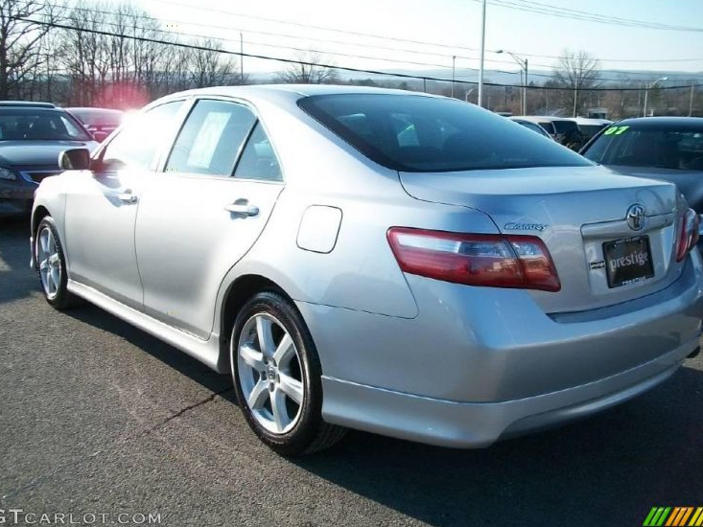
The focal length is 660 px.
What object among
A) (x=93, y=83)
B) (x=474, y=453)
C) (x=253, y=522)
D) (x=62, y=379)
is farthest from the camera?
(x=93, y=83)

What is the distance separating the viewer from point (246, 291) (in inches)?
120

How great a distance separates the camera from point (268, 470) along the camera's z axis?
2833 mm

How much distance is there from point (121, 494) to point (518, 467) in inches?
65.7

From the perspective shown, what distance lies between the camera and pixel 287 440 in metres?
2.84

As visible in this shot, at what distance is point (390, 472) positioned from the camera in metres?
2.84

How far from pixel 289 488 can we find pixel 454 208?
1.33 m

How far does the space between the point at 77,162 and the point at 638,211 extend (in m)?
3.69

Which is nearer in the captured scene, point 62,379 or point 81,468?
point 81,468

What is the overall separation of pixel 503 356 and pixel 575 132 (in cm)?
2541

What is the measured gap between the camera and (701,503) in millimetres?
2577

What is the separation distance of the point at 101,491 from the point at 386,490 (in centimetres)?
116

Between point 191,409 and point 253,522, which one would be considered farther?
point 191,409

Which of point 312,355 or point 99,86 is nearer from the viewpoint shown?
point 312,355

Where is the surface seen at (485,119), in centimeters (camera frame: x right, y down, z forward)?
(72, -78, 355)

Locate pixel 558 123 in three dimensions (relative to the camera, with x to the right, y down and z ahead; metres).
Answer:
(8.37, -5.67, 26.59)

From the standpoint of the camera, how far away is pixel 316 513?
2.54 metres

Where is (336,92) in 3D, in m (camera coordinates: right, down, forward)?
(-0.08, -0.88, 3.40)

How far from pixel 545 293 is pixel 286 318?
1.04 meters

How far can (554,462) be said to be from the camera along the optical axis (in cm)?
291

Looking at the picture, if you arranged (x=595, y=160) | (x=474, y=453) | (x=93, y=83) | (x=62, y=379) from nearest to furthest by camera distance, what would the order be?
(x=474, y=453) → (x=62, y=379) → (x=595, y=160) → (x=93, y=83)

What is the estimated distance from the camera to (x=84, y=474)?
2.80 m

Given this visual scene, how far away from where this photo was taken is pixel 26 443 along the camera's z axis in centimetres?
309
